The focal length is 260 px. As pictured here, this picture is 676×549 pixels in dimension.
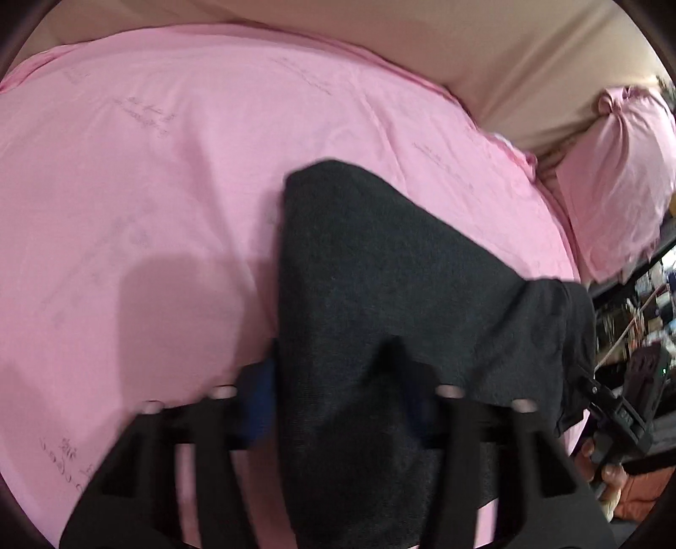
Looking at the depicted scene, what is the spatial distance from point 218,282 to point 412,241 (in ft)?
0.340

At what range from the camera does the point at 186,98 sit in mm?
170

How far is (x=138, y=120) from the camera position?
0.140 metres

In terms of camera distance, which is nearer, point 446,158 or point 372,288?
point 372,288

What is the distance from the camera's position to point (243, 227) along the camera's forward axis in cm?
13.9

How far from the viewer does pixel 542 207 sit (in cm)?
41.1

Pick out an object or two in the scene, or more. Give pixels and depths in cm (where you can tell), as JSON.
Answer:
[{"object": "pink pillow", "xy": [613, 169]}, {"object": "dark grey pants", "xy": [380, 296], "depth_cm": 12.0}, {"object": "pink sheet", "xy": [148, 169], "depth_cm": 12.8}]

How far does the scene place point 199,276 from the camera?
0.118 metres

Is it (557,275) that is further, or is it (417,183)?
(557,275)

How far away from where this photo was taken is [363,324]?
11.3 centimetres

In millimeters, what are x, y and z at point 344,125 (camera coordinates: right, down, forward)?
(9, -152, 232)

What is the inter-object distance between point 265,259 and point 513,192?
0.442 metres

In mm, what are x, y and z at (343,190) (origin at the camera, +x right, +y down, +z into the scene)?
(4, -44, 131)

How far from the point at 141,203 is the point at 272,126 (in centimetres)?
12.7

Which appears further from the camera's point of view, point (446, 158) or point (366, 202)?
point (446, 158)

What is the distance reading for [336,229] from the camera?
0.123 metres

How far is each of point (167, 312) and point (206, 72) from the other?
27.2cm

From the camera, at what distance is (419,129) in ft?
0.972
